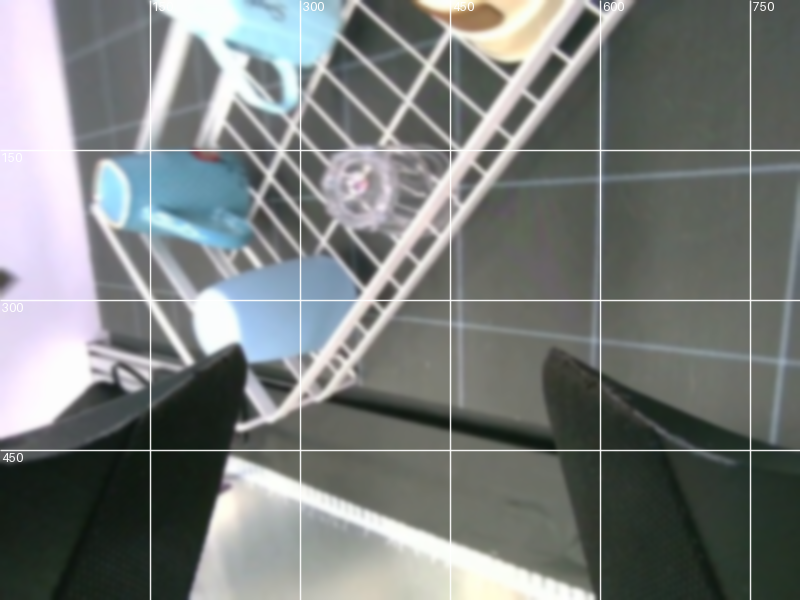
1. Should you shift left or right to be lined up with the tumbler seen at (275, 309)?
left
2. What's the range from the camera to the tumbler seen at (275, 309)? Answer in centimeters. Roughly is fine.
34
